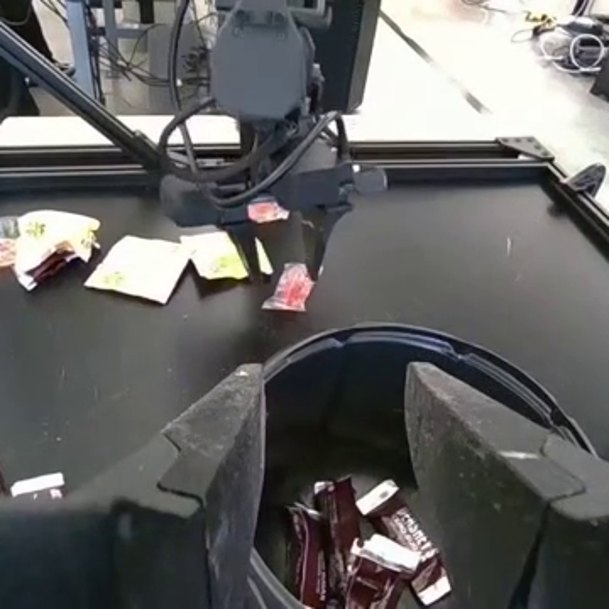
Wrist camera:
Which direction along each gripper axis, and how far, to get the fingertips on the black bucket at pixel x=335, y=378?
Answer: Right: 0.021 m, down: 0.100 m, forward: 0.191 m
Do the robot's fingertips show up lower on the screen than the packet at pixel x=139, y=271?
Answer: Yes
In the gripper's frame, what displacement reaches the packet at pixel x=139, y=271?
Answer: Left: 0.147 m, down: 0.102 m, forward: 0.407 m
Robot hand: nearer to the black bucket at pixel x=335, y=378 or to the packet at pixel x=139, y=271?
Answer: The black bucket
